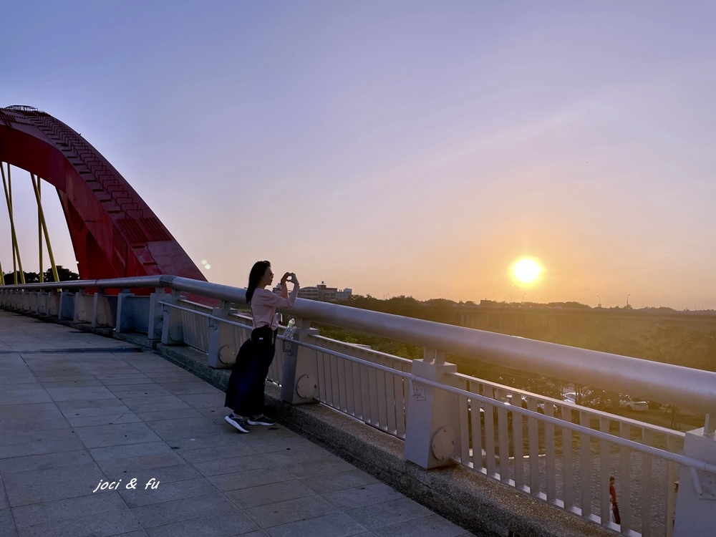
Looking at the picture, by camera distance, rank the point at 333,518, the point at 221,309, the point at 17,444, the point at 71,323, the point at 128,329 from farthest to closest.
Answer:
the point at 71,323 → the point at 128,329 → the point at 221,309 → the point at 17,444 → the point at 333,518

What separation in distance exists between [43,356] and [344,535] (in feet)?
22.9

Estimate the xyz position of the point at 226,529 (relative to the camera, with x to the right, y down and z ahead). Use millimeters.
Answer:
(-694, 1379, 3035)

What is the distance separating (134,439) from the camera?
14.8ft

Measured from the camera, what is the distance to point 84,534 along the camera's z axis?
9.49 ft

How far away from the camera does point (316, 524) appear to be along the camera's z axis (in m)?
3.15

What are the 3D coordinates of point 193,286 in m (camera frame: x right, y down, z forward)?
(-2.19, 0.24, 7.65)

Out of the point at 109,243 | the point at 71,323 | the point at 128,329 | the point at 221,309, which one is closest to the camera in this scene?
the point at 221,309

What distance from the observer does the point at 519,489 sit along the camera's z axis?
3199 mm

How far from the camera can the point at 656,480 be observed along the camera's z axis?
304 cm

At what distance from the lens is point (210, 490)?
3.56 meters

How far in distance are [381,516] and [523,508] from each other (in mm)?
811

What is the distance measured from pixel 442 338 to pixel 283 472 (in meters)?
1.50

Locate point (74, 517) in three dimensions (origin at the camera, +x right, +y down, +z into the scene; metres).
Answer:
(-1.51, 1.33, 3.07)

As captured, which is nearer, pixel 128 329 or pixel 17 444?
pixel 17 444

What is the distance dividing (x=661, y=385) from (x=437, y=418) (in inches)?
56.4

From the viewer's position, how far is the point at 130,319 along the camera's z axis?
11.1m

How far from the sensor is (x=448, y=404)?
3615 mm

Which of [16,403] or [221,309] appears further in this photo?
[221,309]

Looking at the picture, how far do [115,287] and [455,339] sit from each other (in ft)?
29.5

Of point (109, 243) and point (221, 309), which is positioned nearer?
point (221, 309)

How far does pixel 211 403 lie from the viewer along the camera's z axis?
5957 mm

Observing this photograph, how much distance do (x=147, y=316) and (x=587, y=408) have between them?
9.54m
